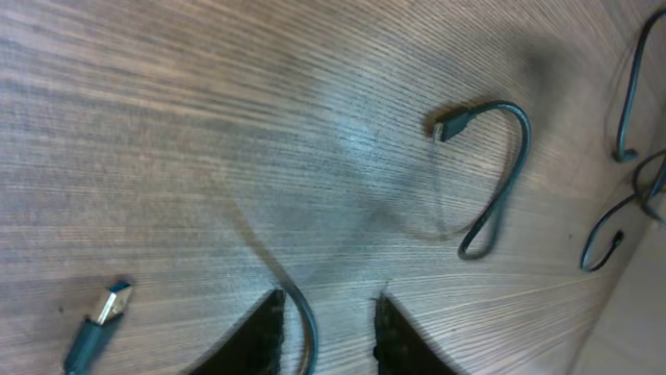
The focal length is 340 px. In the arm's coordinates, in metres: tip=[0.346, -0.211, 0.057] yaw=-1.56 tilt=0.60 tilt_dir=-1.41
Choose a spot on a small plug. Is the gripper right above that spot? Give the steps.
Small plug: pixel (452, 124)
Where the gripper would land: (243, 215)
Error right in the image ≈ 0.128 m
Error up in the image ≈ 0.030 m
Image right, in the arm's axes = (cos(yaw), sin(yaw)) = (cos(-1.56), sin(-1.56)) = (0.011, -1.000)
Image up, in the arm's axes = (-sin(yaw), cos(yaw)) = (1.000, 0.011)
Move = error right × image right + error up × image up = 0.128 × (0.011, -1.000) + 0.030 × (1.000, 0.011) = (0.031, -0.128) m
Target = tip + move = (0.346, -0.211) + (0.031, -0.128) = (0.377, -0.339) m
Length of the move = √(0.031² + (-0.128)²) = 0.132 m
Lined up (within 0.02 m)? 0.132 ≥ 0.02, so no
